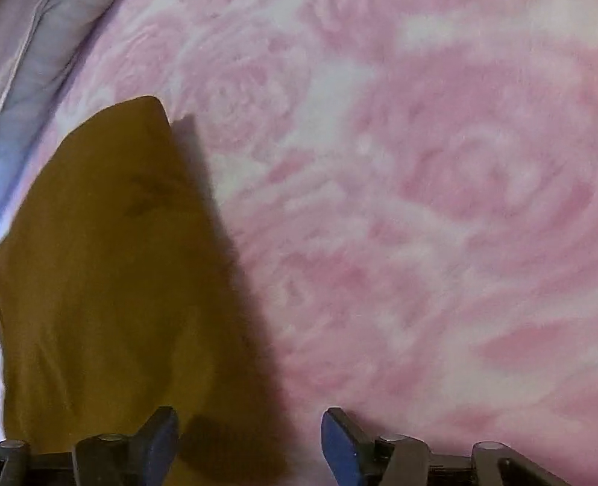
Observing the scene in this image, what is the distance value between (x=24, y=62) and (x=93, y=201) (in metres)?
0.356

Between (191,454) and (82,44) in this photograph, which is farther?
(82,44)

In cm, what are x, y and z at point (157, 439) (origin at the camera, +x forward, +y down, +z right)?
(9.5, 4.7, -3.3)

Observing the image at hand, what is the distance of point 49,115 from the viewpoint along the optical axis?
455 mm

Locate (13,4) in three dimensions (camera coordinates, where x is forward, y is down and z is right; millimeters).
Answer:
(363, -272, -294)

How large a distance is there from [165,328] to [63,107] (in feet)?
1.258

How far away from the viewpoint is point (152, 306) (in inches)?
6.05

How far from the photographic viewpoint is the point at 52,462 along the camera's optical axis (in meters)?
0.071

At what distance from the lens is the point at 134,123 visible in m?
0.191

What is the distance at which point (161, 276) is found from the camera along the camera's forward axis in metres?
0.157

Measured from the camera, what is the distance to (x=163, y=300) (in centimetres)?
15.4

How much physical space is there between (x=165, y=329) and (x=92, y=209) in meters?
0.064

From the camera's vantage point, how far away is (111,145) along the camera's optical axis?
185 mm

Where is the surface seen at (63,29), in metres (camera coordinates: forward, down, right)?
(0.404, -0.245, -0.248)

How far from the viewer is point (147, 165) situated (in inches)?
7.09

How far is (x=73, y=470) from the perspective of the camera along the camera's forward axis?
0.070 m

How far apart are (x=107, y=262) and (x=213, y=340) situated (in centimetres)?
5.5

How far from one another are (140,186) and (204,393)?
3.50 inches

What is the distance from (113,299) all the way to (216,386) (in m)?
0.054
